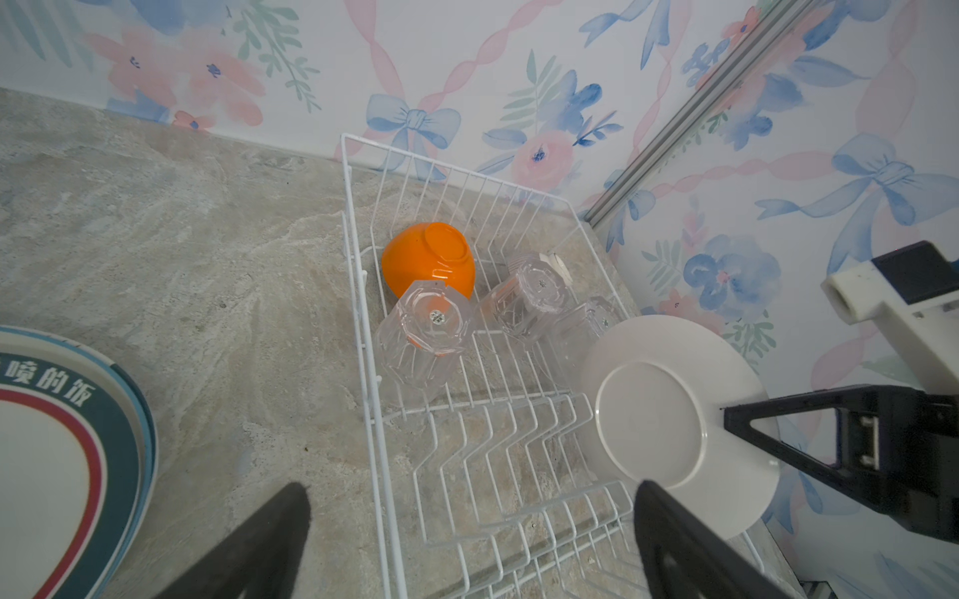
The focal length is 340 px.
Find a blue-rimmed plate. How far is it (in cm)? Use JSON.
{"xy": [78, 431], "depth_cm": 19.9}
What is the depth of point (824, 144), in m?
0.52
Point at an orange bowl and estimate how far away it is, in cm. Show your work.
Location: (427, 252)
Edge pixels: (381, 258), (473, 260)
Span in the image = sqrt((473 - 381)**2 + (260 - 258)**2) = 92 px
Real span ~ 10.3 cm
Depth = focal length * real span / span in the image = 340 * 10.3 / 92 = 38.1 cm
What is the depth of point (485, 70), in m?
0.48
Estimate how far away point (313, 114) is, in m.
0.45
